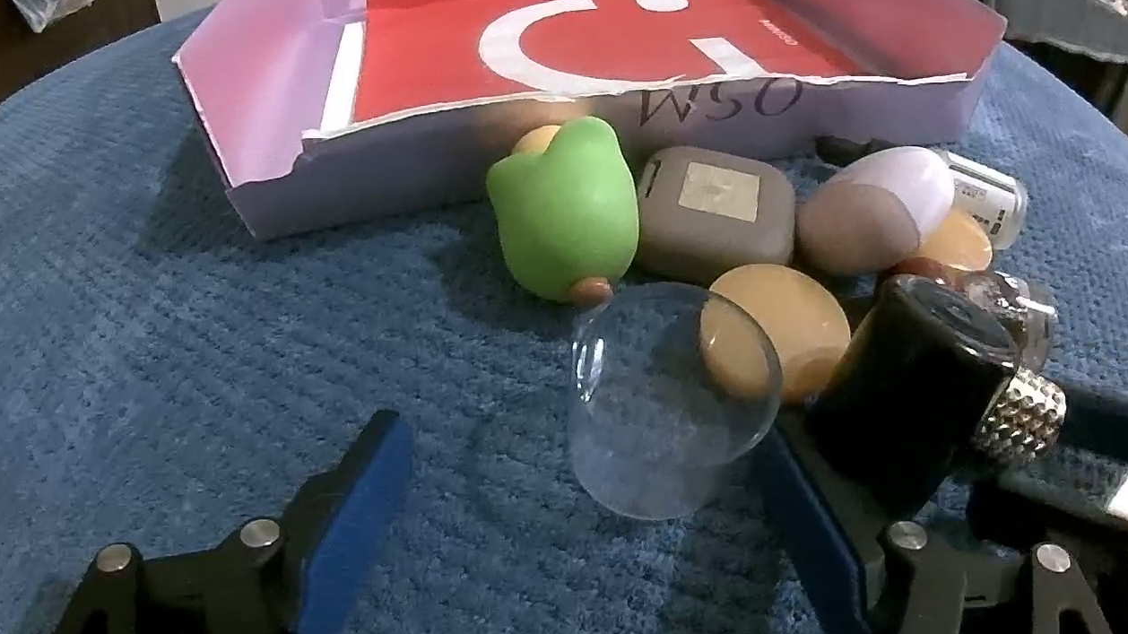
true width of the green plush toy at (568,219)	1.4 in.
